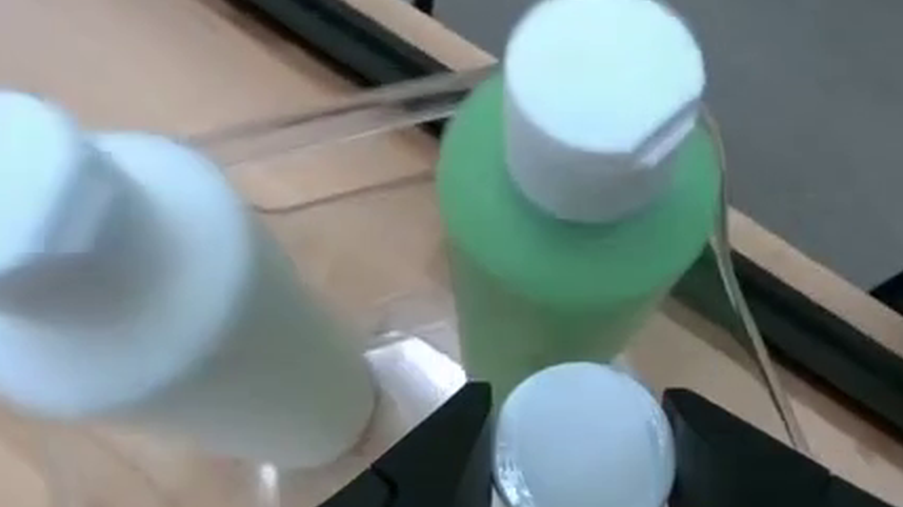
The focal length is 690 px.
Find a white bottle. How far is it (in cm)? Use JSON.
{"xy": [125, 308], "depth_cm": 10.3}
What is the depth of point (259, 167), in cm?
27.0
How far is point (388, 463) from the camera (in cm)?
7.7
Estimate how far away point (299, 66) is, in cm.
28.4
